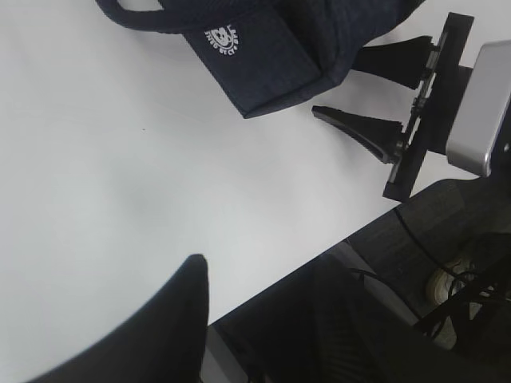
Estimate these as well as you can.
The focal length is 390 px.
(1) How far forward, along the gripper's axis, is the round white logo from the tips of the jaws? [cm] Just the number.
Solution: 20.2
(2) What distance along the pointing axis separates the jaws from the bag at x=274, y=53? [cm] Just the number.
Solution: 16.9
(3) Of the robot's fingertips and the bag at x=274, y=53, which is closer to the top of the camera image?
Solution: the bag at x=274, y=53
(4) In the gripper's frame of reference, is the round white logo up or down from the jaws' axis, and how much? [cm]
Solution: 6.4 up
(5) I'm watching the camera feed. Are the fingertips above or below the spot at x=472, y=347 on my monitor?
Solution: above
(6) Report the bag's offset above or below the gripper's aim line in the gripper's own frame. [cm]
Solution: 5.7 up
